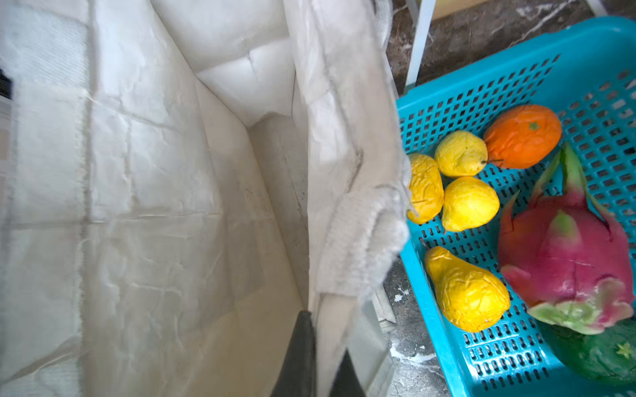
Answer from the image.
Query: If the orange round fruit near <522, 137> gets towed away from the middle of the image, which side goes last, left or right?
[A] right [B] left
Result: [B]
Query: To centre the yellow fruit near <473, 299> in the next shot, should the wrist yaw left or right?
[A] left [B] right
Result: [B]
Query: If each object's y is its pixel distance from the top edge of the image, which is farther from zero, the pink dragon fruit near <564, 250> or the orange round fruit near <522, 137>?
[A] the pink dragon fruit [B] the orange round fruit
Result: [A]
